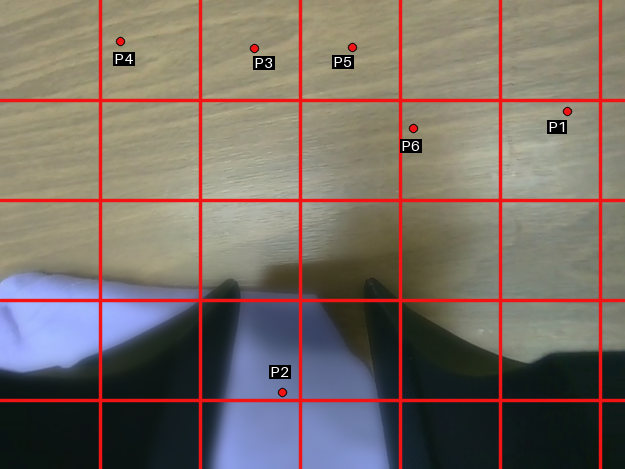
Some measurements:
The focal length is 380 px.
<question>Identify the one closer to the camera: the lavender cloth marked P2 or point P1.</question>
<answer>In this photo, of the lavender cloth marked P2 and point P1, the one closer to the camera is point P1.</answer>
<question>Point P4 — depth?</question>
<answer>Measured from the camera, point P4 is 165 mm away.</answer>
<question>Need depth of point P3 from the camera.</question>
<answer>The z-distance from the camera to point P3 is 151 mm.</answer>
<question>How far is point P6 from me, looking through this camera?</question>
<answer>The depth at point P6 is 140 mm.</answer>
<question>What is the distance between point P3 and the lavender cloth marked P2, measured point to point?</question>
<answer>The real-world distance between point P3 and the lavender cloth marked P2 is approximately 145 mm.</answer>
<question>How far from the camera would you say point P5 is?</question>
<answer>The distance between the camera and point P5 comes out to 142 mm.</answer>
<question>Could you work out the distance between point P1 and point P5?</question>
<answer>From point P1 to point P5 it is 78 mm.</answer>
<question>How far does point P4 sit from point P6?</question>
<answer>From point P6 to point P4 it is 132 mm.</answer>
